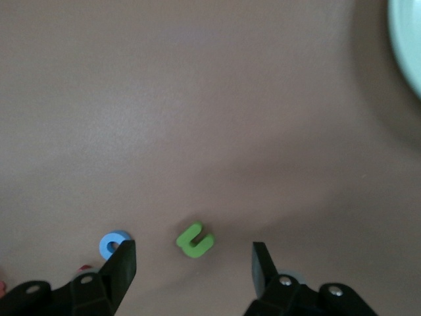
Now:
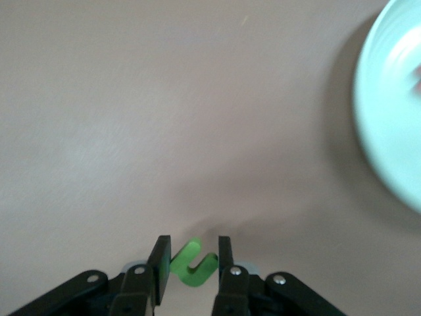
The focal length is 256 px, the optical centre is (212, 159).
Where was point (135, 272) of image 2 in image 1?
on the gripper
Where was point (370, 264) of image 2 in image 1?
[402, 191]
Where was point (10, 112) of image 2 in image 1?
[32, 44]
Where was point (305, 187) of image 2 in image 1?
[332, 111]
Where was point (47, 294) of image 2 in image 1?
on the gripper
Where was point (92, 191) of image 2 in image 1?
[114, 121]
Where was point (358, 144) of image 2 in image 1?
[391, 62]
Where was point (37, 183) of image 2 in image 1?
[61, 114]
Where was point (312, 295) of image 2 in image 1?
on the gripper
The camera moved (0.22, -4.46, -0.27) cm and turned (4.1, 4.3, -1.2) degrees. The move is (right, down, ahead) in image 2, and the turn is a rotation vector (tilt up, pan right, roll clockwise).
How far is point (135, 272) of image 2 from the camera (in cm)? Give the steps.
Match in image 1: it moves with the camera, so can't triangulate
Depth by eye: about 11.6 cm
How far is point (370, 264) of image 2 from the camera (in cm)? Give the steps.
Match in image 1: (402, 191)
Lens distortion: small
Corrected for the turn = (402, 191) rotated by (-4.1, -4.3, 1.2) degrees = (375, 211)
Parallax in y = 211 - 264 = -53 px
Pixels from centre = 211 - 159 = 52 px
Depth = (focal length * move down - pixels from centre * move ahead) / parallax = (256 * (-4.46) - 52 * (-0.27)) / (-53) = (-1141.76 - (-14.04)) / (-53) = -1127.72 / (-53) = 21.3 cm
